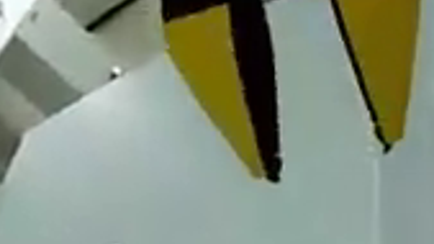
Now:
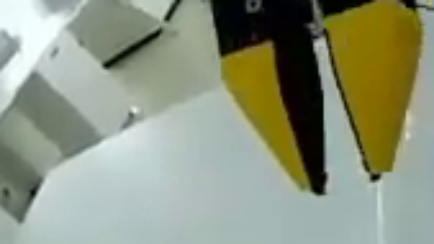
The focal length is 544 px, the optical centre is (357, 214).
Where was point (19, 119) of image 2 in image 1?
[0, 84]
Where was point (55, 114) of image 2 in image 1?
[35, 77]
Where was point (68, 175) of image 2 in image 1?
[45, 135]
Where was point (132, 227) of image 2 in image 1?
[105, 185]
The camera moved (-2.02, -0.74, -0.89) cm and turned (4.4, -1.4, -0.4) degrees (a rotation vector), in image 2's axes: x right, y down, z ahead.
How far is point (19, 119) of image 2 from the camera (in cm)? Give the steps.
In image 1: (0, 84)
Lens distortion: too large to triangulate
Depth by eye ≈ 286.0 cm
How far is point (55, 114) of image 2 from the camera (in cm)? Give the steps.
In image 1: (35, 77)
Lens distortion: too large to triangulate
Depth by eye ≈ 280.0 cm
